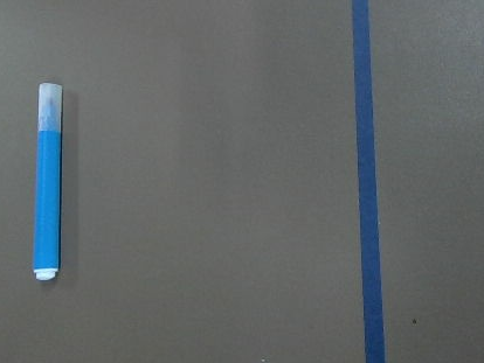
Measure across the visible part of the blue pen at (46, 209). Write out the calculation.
Actual span ≈ 13.5 cm
Opposite edges: (45, 279), (49, 83)
Span in the image = √((49 - 45)² + (279 - 83)²) = 196 px
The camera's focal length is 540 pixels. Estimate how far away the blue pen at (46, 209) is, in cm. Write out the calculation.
Depth = focal length × actual span / span in the image = 540 × 13.5 / 196 = 37.2 cm
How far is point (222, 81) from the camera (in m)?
0.353
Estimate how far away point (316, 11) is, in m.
0.345
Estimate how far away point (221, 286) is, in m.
0.317
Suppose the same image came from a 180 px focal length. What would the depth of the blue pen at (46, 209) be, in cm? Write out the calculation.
Depth = focal length × actual span / span in the image = 180 × 13.5 / 196 = 12.4 cm
